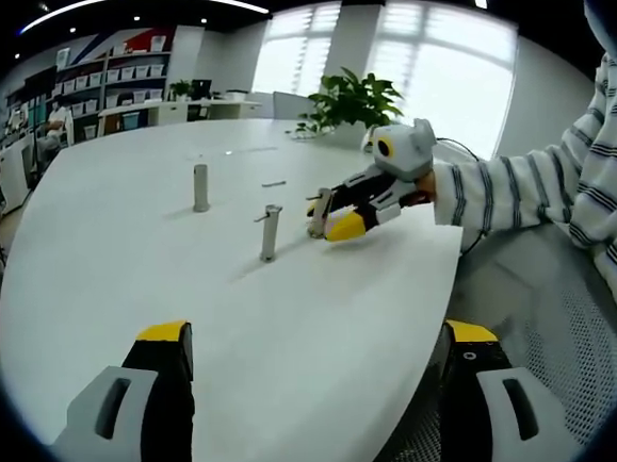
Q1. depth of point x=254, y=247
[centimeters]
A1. Around 25.9 centimeters.

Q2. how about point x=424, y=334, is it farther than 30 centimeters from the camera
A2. No.

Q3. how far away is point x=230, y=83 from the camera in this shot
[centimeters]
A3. I'd say 408.5 centimeters.

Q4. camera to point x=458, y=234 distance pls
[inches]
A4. The depth is 16.4 inches.

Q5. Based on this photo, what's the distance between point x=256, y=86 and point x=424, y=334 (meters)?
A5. 4.628 meters

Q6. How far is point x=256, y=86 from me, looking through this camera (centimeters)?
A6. Somewhere near 363.5 centimeters.

